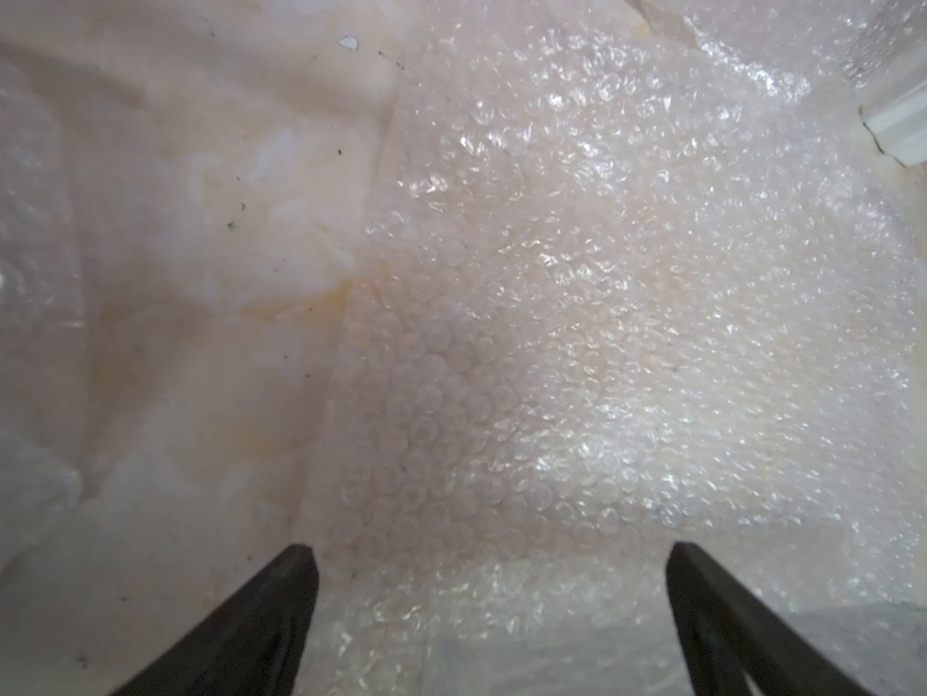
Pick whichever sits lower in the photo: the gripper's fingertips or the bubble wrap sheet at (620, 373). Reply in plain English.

In the photo, the gripper's fingertips appear lower than the bubble wrap sheet at (620, 373).

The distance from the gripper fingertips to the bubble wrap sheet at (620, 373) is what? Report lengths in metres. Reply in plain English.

Estimated at 0.101 m.

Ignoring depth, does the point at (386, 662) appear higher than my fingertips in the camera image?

No.

